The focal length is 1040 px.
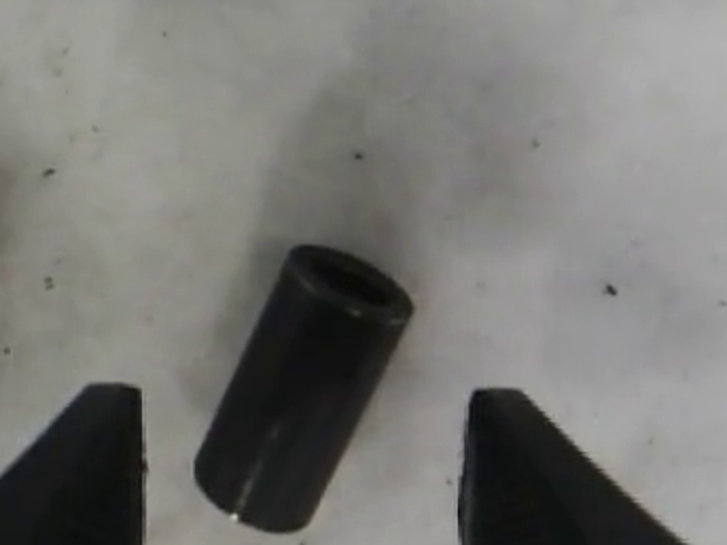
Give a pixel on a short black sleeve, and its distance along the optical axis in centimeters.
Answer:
[306, 387], 13.2 centimeters

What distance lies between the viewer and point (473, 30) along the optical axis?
0.433ft

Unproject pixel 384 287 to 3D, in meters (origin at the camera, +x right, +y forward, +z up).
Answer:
(0.003, 0.139, -0.002)

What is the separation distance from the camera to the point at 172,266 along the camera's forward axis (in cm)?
14.7

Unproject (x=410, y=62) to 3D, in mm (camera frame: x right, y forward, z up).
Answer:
(6, 134, 27)

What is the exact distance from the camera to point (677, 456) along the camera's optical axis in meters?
0.145

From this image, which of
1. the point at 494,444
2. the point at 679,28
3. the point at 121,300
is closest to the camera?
the point at 494,444

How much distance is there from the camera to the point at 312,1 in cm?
13.4

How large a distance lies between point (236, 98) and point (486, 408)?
5.5cm

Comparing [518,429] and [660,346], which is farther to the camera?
[660,346]

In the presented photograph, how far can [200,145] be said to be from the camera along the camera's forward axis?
141mm

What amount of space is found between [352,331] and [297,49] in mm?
38

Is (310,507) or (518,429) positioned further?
(310,507)

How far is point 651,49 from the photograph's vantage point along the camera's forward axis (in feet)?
0.426

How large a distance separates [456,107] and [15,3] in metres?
0.062

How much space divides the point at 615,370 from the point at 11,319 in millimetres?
86

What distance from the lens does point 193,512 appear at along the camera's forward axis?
15.8cm

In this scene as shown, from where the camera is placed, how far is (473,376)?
0.477 feet
